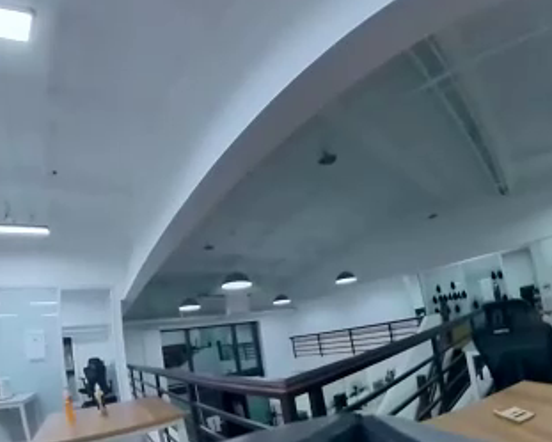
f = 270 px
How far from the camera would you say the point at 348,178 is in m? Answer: 4.3 meters.
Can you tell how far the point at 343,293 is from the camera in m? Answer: 5.7 meters.
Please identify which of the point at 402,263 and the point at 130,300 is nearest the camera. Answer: The point at 130,300.
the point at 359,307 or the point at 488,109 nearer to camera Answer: The point at 488,109.
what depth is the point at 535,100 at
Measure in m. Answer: 2.4 meters.
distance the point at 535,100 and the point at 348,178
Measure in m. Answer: 2.9 meters.
